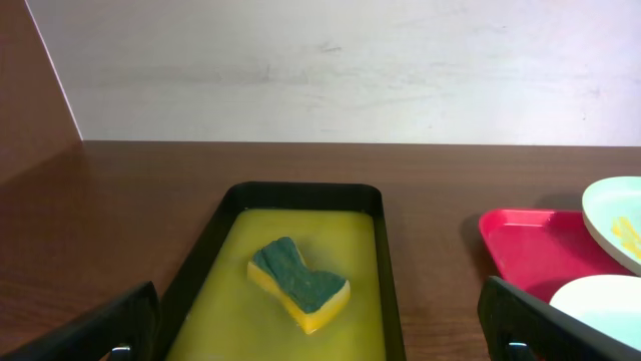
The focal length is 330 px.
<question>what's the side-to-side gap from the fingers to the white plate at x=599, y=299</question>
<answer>Right 24.3 centimeters</answer>
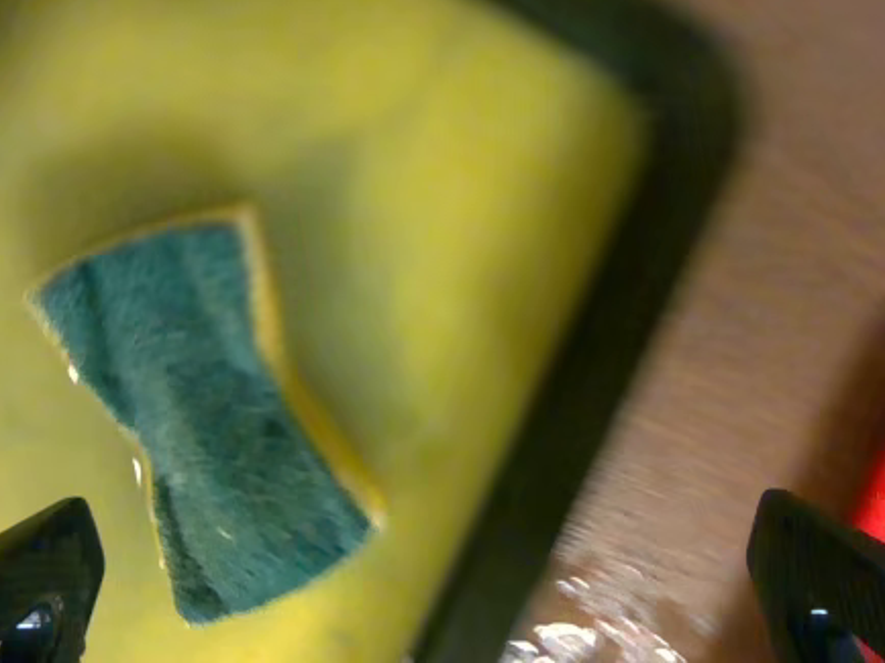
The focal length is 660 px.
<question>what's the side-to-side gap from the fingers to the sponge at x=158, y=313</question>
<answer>Left 6.0 centimeters</answer>
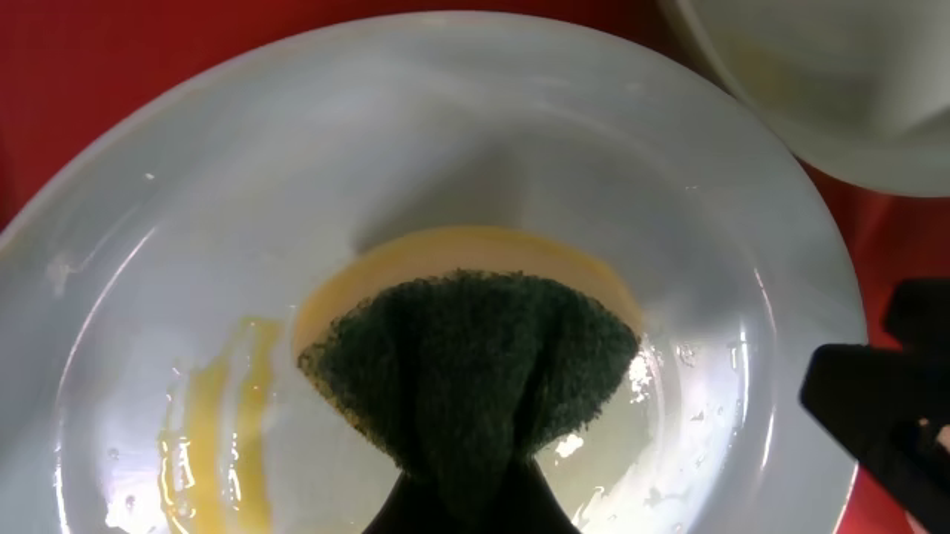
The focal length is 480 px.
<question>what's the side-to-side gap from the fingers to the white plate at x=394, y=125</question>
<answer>Left 1.6 centimeters</answer>
